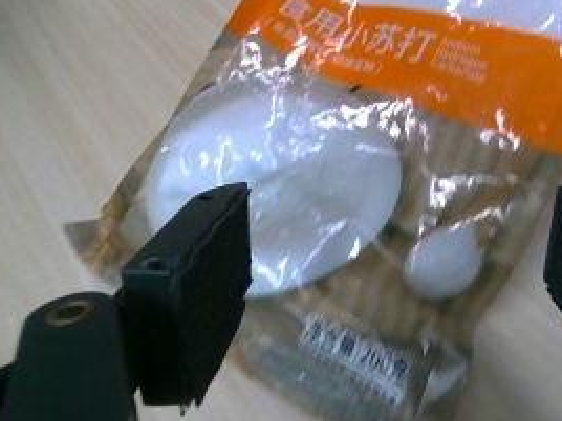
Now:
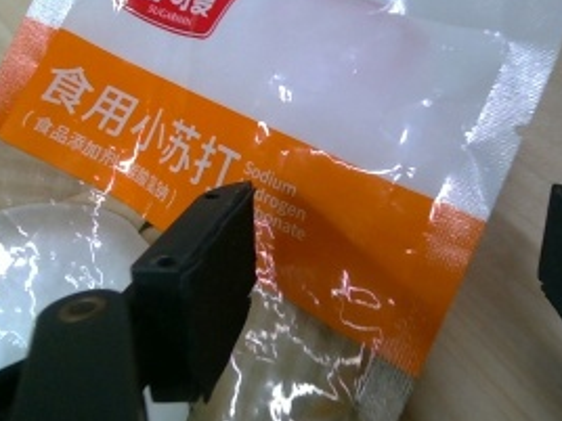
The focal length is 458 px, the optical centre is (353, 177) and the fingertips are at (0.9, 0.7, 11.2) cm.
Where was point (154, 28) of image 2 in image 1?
out of view
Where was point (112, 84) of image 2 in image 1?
[325, 8]
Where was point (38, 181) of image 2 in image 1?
[272, 62]
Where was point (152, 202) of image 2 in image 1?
[359, 74]
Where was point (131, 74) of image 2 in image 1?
[338, 3]
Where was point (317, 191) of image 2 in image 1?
[497, 48]
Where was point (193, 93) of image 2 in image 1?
[393, 7]
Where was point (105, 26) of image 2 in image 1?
out of view
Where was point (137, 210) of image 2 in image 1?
[345, 81]
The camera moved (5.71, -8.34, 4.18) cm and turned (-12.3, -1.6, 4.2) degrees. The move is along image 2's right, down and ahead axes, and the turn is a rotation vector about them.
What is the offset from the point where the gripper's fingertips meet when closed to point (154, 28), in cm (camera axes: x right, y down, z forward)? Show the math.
In image 1: out of view, so can't triangulate
Depth ≈ 12.8 cm
Right of the camera = (x − centre x) × depth ÷ focal length = (154 − 353) × 12.8 ÷ 458 = -5.6 cm
Down from the camera = (y − centre y) × depth ÷ focal length = (28 − 177) × 12.8 ÷ 458 = -4.2 cm
Offset = (right, down, depth) − fingertips = (-5.6, -4.2, 12.8) − (0.9, 0.7, 11.2) = (-6.5, -4.9, 1.6) cm
Would the fingertips close on that exact spot? no
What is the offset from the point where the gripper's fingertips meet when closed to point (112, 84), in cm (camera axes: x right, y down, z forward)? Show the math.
In image 1: (325, 8)
Lens distortion: small
Without the rotation = (325, 8) rotated by (12.3, 1.6, -4.2) degrees = (318, -112)
Shift in x = 318 − 112 = 206 px
Pixels from centre = 318 − 353 = -35 px
Depth = (focal length × move right − pixels from centre × move ahead) ÷ shift = (458 × 5.71 − (-35) × 4.18) ÷ 206 = (2615.18 − (-146.3)) ÷ 206 = 2761.48 ÷ 206 = 13.4 cm
Right of the camera = (x − centre x) × depth ÷ focal length = (112 − 353) × 13.4 ÷ 458 = -7.1 cm
Down from the camera = (y − centre y) × depth ÷ focal length = (84 − 177) × 13.4 ÷ 458 = -2.7 cm
Offset = (right, down, depth) − fingertips = (-7.1, -2.7, 13.4) − (0.9, 0.7, 11.2) = (-8.0, -3.4, 2.2) cm
Would the fingertips close on that exact spot? no
